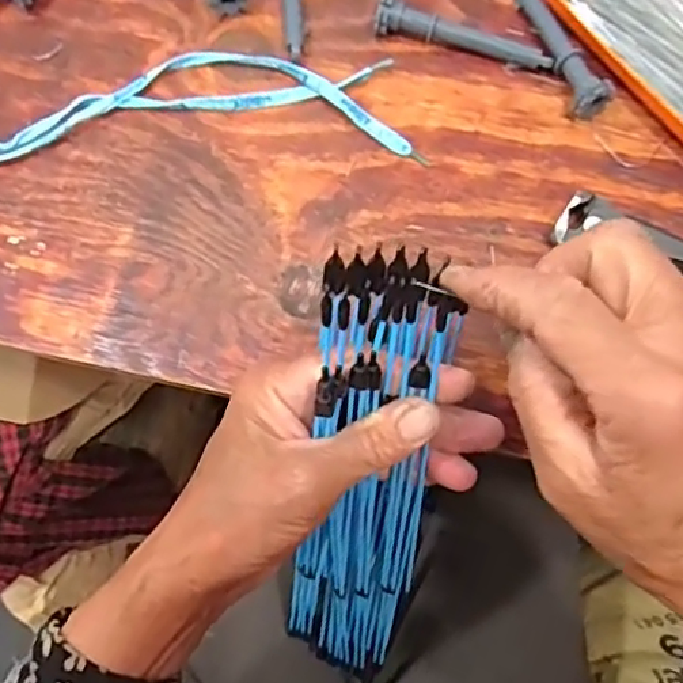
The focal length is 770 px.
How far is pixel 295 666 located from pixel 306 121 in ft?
1.23

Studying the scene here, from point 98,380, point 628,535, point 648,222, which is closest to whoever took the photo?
point 628,535

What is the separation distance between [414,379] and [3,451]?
1.629 ft

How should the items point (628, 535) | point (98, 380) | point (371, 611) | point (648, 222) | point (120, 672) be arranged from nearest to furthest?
1. point (628, 535)
2. point (120, 672)
3. point (648, 222)
4. point (371, 611)
5. point (98, 380)

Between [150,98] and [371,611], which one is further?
[371,611]

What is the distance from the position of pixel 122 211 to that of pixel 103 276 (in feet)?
0.12

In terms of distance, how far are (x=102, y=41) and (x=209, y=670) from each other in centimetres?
40.1

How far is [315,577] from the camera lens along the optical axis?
1.670 feet

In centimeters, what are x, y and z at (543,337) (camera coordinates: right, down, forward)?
(6.4, -0.1, 24.3)

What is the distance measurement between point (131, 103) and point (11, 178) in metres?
0.07

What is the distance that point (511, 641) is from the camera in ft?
1.74

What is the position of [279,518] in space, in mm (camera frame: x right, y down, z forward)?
(-24, 68, 296)

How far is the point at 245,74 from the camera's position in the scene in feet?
1.40

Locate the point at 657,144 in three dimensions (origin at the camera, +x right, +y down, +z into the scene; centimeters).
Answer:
(16.6, -10.3, 40.3)

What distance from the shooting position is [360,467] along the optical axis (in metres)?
0.30

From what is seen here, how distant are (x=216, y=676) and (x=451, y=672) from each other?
0.17 metres

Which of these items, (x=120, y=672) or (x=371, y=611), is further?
(x=371, y=611)

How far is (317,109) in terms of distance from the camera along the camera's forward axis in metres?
0.42

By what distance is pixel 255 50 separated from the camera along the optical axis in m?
0.42

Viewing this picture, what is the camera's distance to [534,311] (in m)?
0.24

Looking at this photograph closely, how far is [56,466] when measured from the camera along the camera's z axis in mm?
808

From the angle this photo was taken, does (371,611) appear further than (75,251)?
Yes

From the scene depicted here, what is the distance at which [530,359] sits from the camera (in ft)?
0.84
